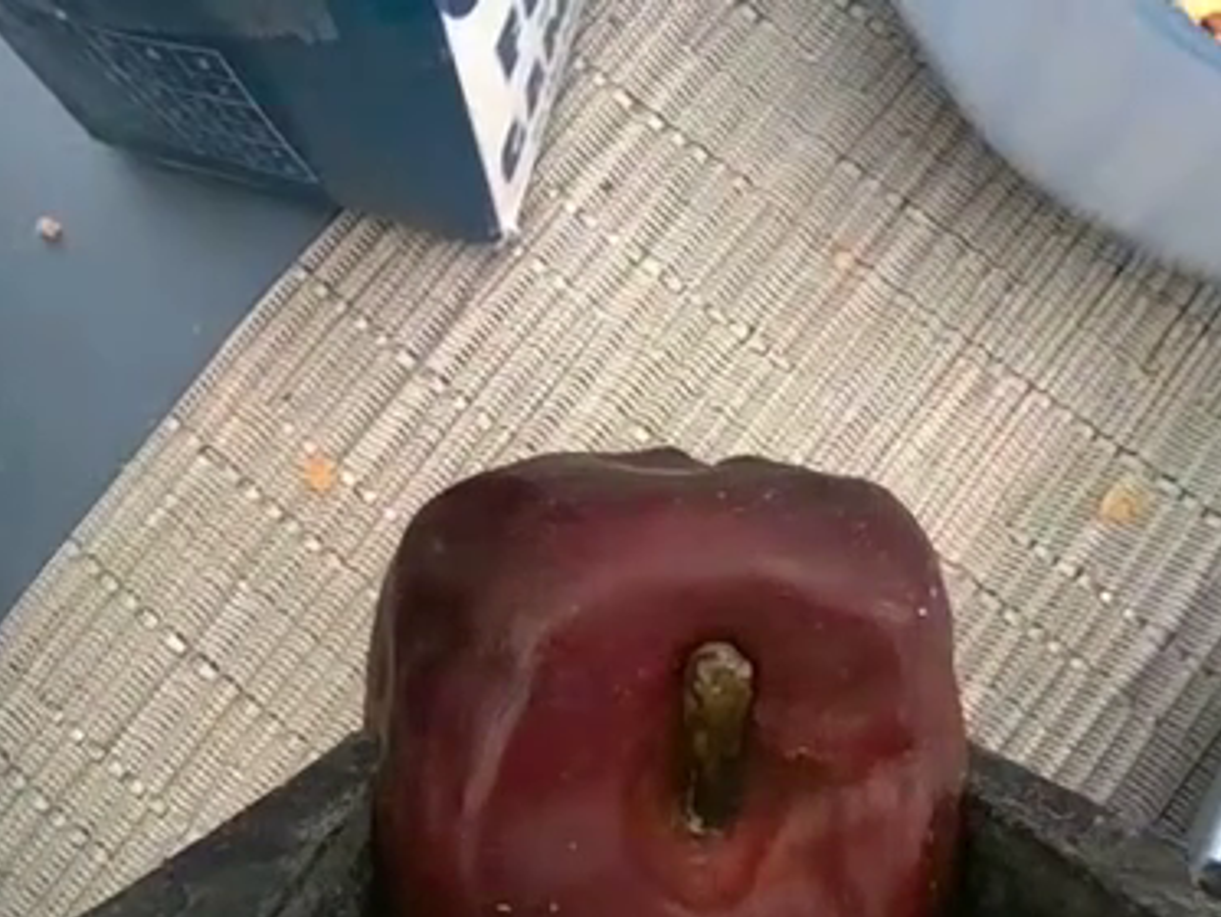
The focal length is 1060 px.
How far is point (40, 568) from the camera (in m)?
0.163
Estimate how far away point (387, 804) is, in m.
0.087
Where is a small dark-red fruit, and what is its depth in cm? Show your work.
Location: (659, 774)
Edges: (381, 771), (964, 771)
Size in pixels = 964 - 381 = 583 px
Real size ≈ 4.8 cm
Depth = focal length × real size / size in pixels = 1060 × 4.8 / 583 = 8.7 cm
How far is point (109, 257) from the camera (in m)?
0.167
